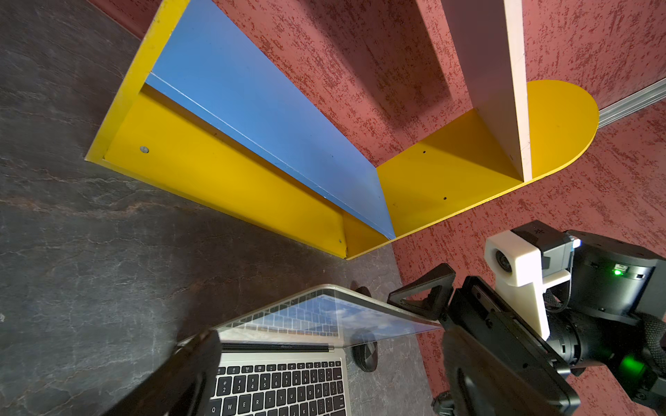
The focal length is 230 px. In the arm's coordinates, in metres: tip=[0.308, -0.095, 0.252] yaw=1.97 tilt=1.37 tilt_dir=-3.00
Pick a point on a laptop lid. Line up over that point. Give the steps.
Laptop lid: at (329, 315)
Spot straight below the gripper: (113, 398)
Offset right in the picture ≈ 0.091 m
Offset up in the picture ≈ 0.053 m
Picture right, in the arm's axes = (cos(yaw), sin(yaw)) = (cos(1.97), sin(1.97)) = (-0.389, 0.921)
Picture up, in the arm's axes = (-sin(yaw), cos(yaw)) = (-0.921, -0.389)
Move = offset right × picture right + offset up × picture up = 0.091 × (-0.389, 0.921) + 0.053 × (-0.921, -0.389) = (-0.084, 0.063) m
Goal = tip + move = (0.308, -0.095) + (-0.084, 0.063) = (0.224, -0.032) m
Distance to move = √((-0.084)² + 0.063²) = 0.105 m
Lined up before moving (within 0.02 m)? 0.105 ≥ 0.02, so no
